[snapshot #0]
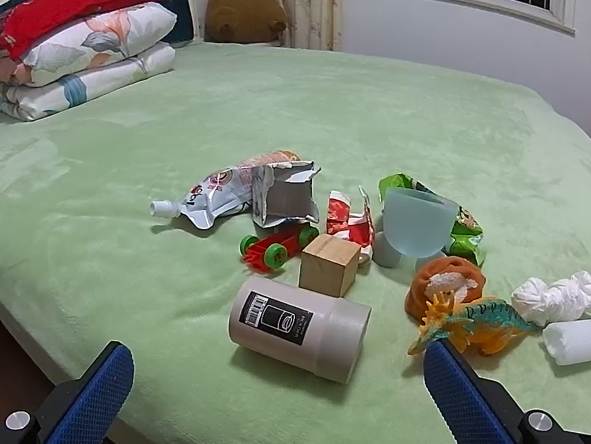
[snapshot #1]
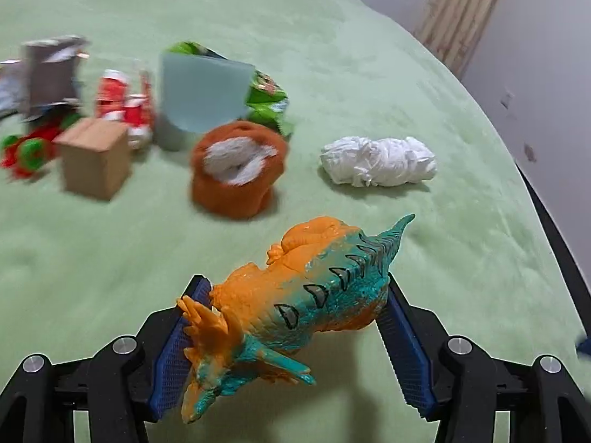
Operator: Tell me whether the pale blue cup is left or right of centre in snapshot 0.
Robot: Right
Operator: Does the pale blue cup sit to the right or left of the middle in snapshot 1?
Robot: Left
